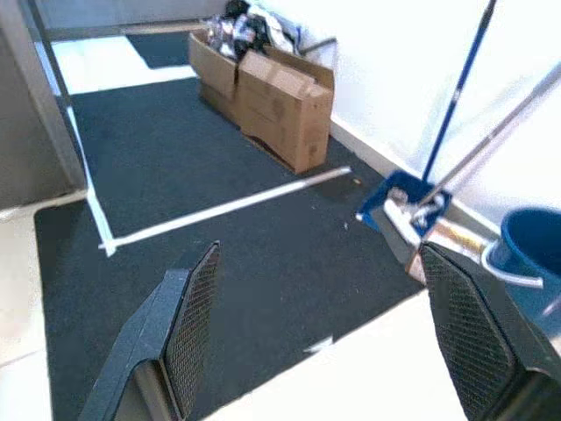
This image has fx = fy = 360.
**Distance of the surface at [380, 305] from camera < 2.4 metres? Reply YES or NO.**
YES

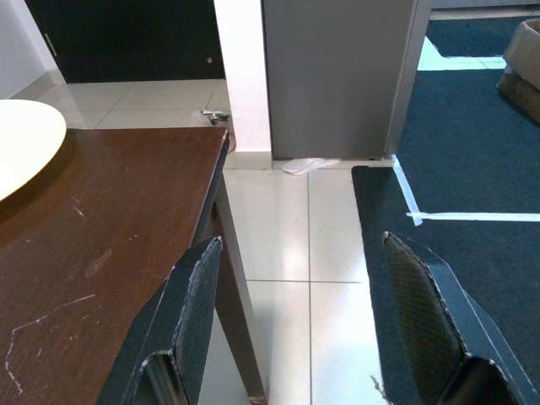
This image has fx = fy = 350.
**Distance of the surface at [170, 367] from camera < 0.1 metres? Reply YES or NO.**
YES

